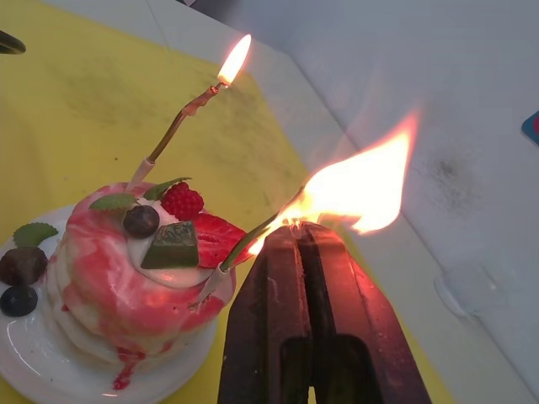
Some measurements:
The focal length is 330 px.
1. Please tell me the depth of the cake @ (130, 315) as seen from the camera.
132 millimetres.
2. To pick up the cake @ (130, 315), how wide is it across?
86 millimetres.
